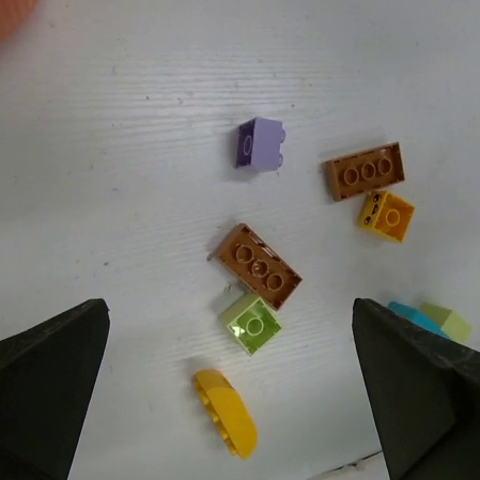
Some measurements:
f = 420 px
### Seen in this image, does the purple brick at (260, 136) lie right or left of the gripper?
right

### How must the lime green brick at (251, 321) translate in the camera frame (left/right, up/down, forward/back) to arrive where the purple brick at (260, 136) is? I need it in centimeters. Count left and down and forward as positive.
(-0.5, -12.4, -3.2)

